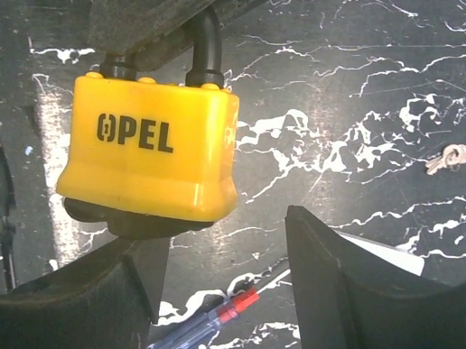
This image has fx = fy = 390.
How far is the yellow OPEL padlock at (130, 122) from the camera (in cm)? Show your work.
Actual size ≈ 4.4 cm
Edges: (73, 121), (236, 124)
Size in pixels = sqrt((236 - 73)^2 + (124 - 121)^2) = 163 px
Distance = focal length * actual size / size in pixels = 390 * 4.4 / 163 = 10.5 cm
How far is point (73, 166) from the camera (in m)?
0.107
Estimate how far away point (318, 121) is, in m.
0.343
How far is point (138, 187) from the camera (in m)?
0.100
